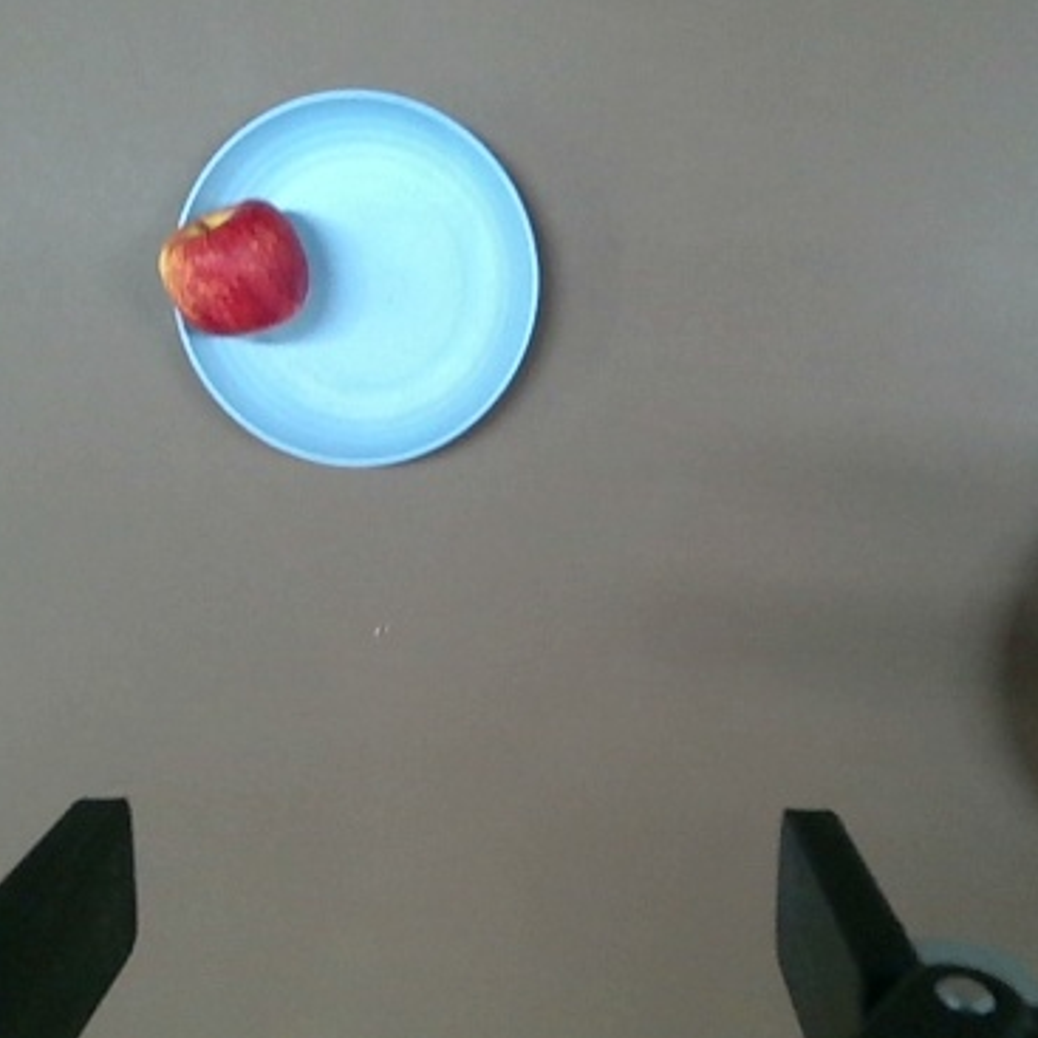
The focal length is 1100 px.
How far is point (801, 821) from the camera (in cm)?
14.3
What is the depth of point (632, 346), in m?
0.609
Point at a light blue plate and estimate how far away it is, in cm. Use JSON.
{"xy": [408, 340], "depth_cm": 60.7}
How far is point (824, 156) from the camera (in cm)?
59.2
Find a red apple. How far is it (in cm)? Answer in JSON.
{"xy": [230, 264], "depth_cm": 54.5}
